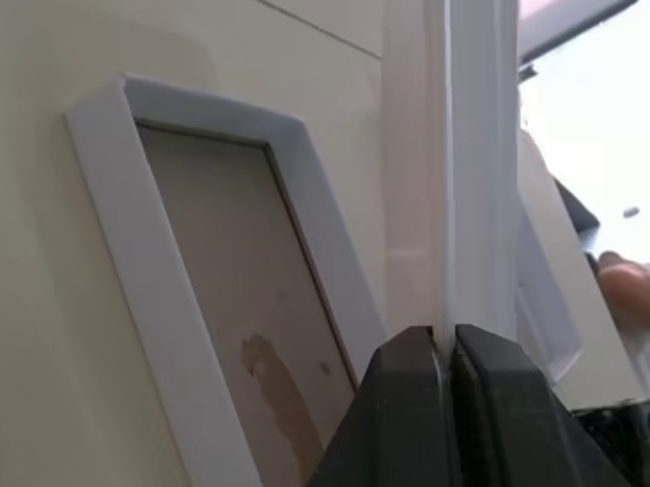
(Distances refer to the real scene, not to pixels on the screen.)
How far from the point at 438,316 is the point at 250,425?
0.397 feet

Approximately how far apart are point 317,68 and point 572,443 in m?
0.30

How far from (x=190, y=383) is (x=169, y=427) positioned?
1.2 centimetres

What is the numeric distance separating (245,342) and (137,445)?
55 mm

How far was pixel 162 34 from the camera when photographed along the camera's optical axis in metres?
0.25

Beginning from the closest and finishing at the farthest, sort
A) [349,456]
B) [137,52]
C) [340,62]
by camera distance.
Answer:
[349,456] → [137,52] → [340,62]

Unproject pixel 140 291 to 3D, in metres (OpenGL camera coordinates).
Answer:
(-0.048, -0.013, -0.187)

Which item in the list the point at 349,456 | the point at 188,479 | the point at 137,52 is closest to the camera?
the point at 349,456

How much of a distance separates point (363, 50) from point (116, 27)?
0.672 ft

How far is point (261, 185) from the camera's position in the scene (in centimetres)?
26.2

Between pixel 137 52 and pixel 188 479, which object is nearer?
pixel 188 479

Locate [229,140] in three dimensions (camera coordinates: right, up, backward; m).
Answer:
(-0.034, 0.037, -0.257)

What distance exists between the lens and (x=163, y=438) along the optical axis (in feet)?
0.58

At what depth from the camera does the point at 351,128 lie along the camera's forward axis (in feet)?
1.15

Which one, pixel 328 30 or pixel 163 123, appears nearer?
pixel 163 123

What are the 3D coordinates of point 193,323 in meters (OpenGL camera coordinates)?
(-0.034, -0.021, -0.184)

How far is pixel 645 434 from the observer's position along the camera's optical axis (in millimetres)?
218

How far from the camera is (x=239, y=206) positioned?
24.6cm

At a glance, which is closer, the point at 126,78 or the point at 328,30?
the point at 126,78

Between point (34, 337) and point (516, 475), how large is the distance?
129mm

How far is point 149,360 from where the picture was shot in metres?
0.18

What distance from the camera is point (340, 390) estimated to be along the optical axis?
9.67 inches

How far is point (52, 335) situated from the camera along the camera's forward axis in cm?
16.5
